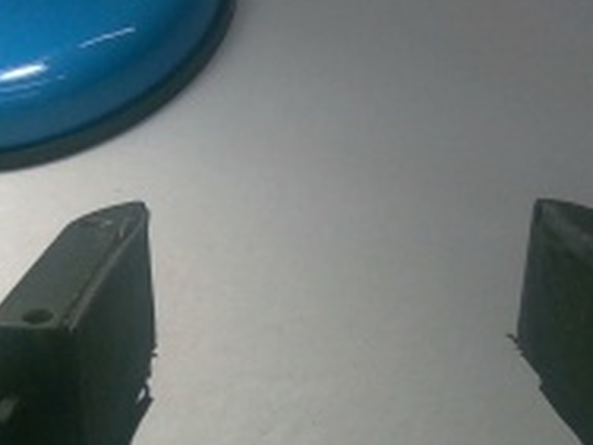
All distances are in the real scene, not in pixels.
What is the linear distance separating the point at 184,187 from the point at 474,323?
8.6 cm

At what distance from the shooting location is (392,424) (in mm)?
147

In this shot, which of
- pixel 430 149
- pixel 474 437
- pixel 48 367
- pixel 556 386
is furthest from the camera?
pixel 430 149

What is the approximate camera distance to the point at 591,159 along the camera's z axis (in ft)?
0.608

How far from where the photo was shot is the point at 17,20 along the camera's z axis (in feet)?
0.660

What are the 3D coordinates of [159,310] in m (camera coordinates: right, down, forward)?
(-0.034, 0.022, 0.169)

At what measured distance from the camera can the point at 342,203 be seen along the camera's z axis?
0.183 meters

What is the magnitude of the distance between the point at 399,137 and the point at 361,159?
0.52 inches

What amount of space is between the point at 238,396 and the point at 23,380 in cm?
8.7

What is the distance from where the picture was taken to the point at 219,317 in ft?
0.545

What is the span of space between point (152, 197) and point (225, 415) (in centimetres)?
6.7

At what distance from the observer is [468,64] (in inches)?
8.25

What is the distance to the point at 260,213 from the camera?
183mm

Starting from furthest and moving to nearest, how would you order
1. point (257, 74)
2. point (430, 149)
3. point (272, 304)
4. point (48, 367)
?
point (257, 74), point (430, 149), point (272, 304), point (48, 367)

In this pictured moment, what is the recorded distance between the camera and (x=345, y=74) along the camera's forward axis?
21.1 centimetres

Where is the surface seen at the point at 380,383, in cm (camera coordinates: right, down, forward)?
(1.9, 3.6, 15.3)

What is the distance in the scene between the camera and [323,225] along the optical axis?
0.588 ft

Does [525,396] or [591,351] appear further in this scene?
[525,396]

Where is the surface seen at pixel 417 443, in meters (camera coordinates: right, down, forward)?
(0.026, 0.047, 0.144)

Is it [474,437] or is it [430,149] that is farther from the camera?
[430,149]

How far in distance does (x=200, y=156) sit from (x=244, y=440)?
8.4cm

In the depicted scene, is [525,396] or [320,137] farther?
[320,137]

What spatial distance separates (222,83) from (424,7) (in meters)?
0.071
